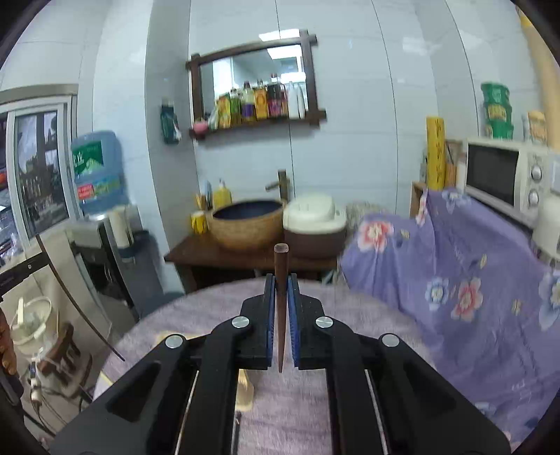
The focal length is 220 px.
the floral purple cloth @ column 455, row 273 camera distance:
59.0 centimeters
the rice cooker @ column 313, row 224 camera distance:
72.4 centimeters
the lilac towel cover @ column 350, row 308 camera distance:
52.1 centimeters
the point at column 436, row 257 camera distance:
72.7 centimeters
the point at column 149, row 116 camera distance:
77.6 centimeters
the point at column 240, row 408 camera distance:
28.5 centimeters
